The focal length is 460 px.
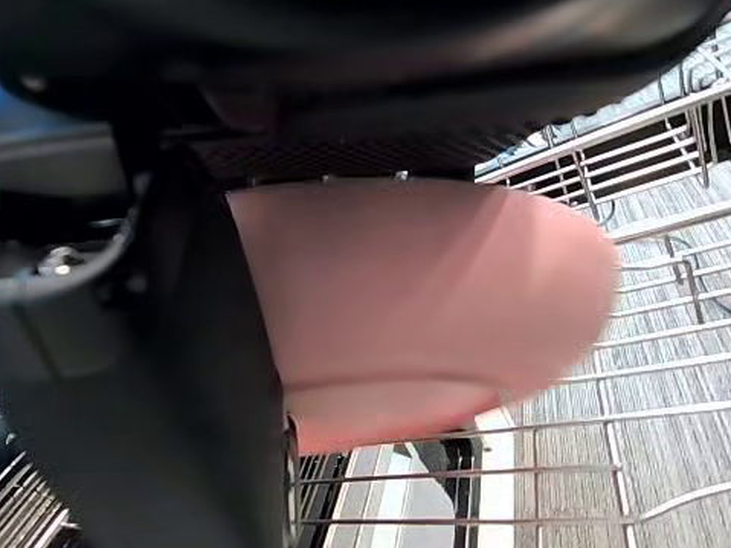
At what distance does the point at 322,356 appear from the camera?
0.267 feet

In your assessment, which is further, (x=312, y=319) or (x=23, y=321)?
(x=312, y=319)

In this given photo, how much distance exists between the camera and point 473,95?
2.30 inches

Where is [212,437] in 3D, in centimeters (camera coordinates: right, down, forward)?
(-2.0, 2.1, 5.9)

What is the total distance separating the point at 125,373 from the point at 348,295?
39 millimetres

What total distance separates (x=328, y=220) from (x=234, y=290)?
0.87 inches

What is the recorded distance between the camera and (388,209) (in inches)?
3.19

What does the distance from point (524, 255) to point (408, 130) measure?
36 millimetres

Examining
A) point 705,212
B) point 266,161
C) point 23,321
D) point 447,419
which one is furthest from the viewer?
point 705,212

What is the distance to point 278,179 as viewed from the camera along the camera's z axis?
0.080 m

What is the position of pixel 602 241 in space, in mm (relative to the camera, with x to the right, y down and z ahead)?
(46, -6, 95)

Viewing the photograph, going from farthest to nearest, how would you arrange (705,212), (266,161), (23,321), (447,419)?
(705,212) > (447,419) > (266,161) > (23,321)

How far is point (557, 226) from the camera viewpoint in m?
0.090

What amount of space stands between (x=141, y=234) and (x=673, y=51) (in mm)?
63

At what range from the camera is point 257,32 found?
0.046 m

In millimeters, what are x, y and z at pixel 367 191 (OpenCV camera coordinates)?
(0, -14, 81)

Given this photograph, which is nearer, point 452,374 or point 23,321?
point 23,321

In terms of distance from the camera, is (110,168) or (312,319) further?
(312,319)

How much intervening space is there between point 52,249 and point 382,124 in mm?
42

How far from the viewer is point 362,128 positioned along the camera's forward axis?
62 mm

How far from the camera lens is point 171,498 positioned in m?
0.059

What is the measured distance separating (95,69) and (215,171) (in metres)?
0.024

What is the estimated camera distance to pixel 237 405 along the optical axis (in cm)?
6.3
